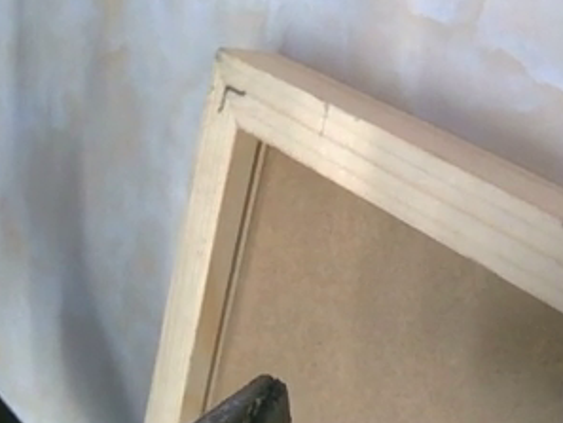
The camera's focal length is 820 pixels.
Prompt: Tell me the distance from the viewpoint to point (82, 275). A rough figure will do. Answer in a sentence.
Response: Looking through the camera, point (82, 275) is about 30 centimeters away.

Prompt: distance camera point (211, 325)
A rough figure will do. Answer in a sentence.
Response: Point (211, 325) lies at roughly 22 centimeters from the camera.

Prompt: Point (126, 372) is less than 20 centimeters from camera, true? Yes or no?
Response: No

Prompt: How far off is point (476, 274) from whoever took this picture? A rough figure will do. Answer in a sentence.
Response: Judging by eye, point (476, 274) is 17 centimeters from the camera.

